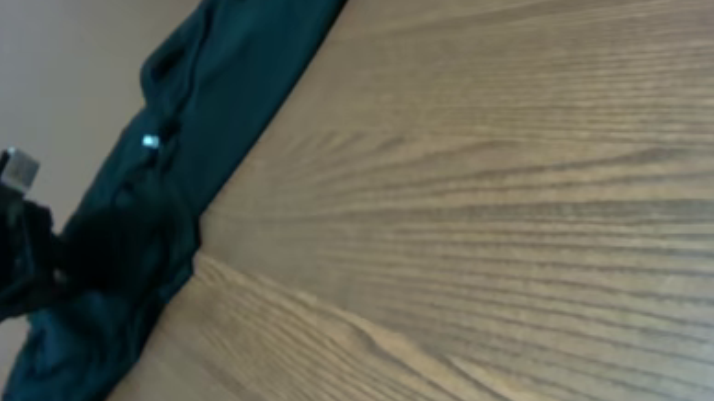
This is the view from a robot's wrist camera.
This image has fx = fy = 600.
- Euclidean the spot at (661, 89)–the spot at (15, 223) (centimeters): 45.5
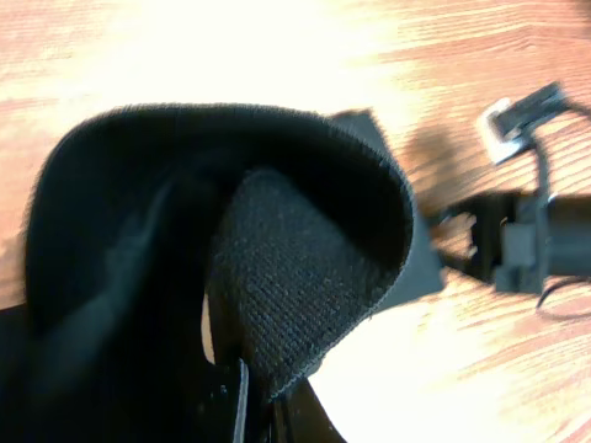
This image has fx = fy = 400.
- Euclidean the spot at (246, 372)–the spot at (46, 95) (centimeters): 26.1
